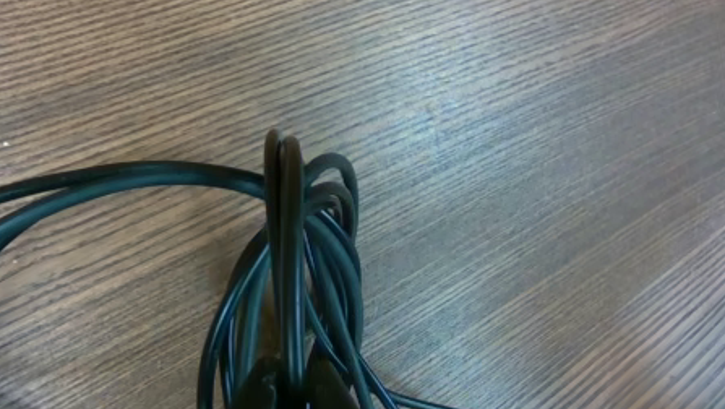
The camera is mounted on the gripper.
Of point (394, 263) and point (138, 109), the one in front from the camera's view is point (138, 109).
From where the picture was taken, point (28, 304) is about one hundred thirty-eight millimetres away.
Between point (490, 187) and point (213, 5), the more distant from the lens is point (490, 187).
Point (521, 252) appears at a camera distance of two hundred thirty-eight millimetres.
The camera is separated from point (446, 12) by two hundred fifteen millimetres.
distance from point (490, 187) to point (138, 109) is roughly one hundred forty-four millimetres
